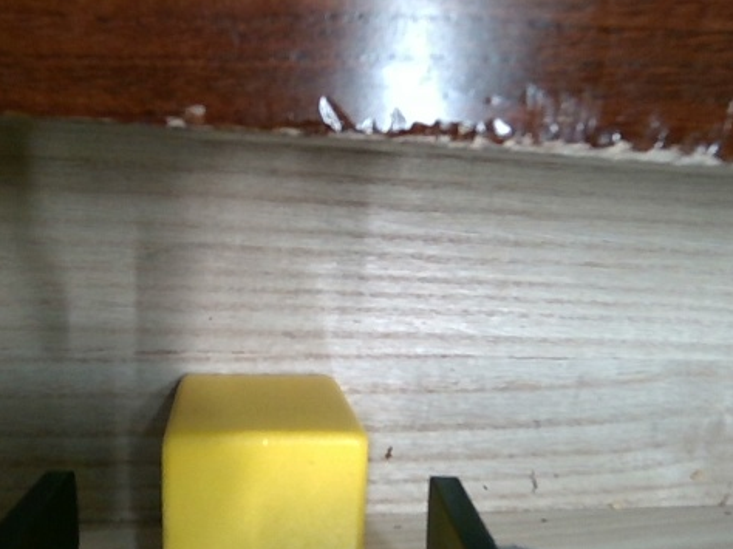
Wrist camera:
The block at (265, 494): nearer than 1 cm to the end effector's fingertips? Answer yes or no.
no
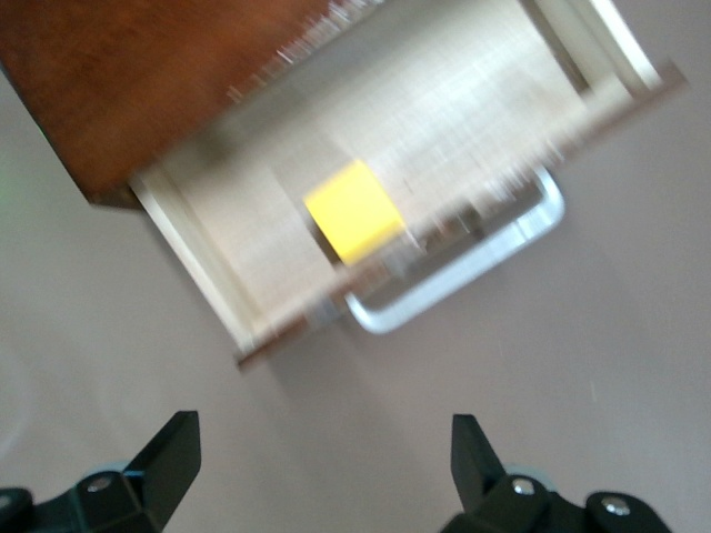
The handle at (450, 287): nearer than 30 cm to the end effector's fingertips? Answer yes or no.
yes
